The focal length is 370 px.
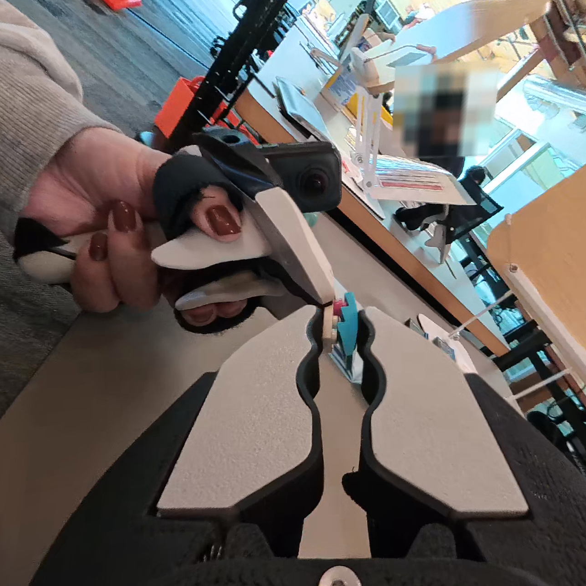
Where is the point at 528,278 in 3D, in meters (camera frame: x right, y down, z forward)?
(0.355, -0.022, 0.515)

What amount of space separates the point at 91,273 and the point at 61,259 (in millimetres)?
17

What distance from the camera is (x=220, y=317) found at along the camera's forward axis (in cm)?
18.4

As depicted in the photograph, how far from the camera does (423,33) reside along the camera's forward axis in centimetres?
62.4

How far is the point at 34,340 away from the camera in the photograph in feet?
3.093

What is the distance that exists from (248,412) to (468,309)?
75.8cm

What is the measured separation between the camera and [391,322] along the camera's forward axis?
0.370ft

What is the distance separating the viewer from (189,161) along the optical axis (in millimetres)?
171

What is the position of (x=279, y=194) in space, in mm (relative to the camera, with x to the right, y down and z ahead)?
(-4, -40, 162)

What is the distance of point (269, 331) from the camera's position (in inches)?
4.45

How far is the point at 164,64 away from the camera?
109.11 inches

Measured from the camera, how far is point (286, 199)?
16.0 cm

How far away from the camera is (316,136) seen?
25.55 inches

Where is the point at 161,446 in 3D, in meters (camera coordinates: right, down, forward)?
(-0.026, 0.032, 0.076)
